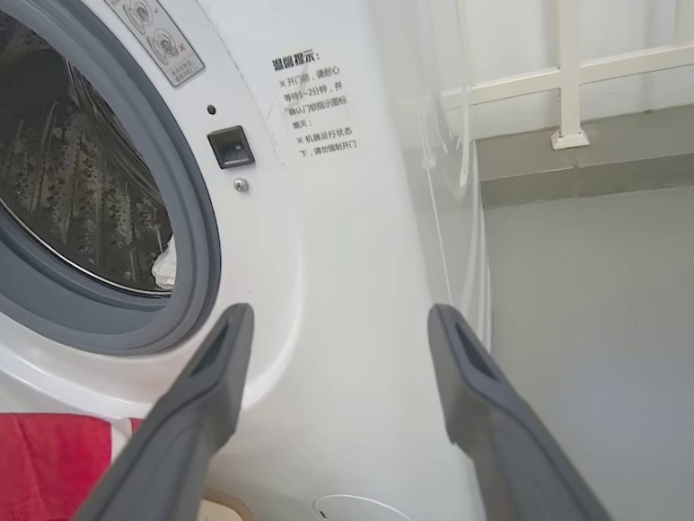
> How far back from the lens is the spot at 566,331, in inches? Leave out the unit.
24.3
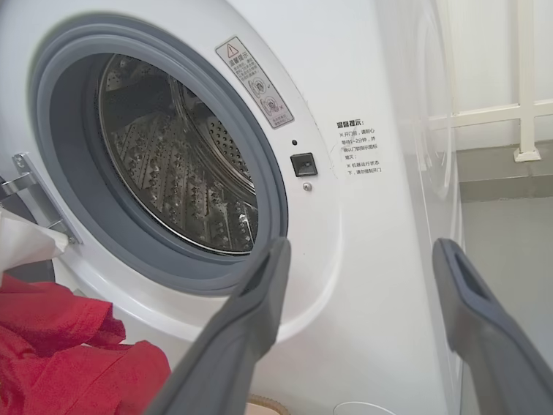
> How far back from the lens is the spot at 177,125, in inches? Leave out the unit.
28.4
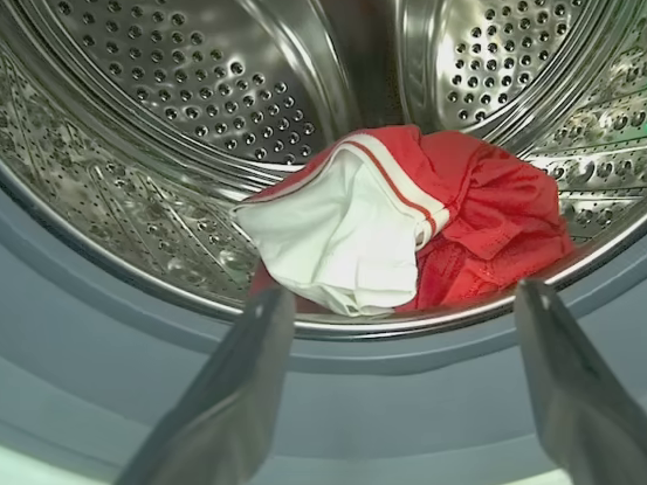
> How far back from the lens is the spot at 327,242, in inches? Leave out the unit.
11.2
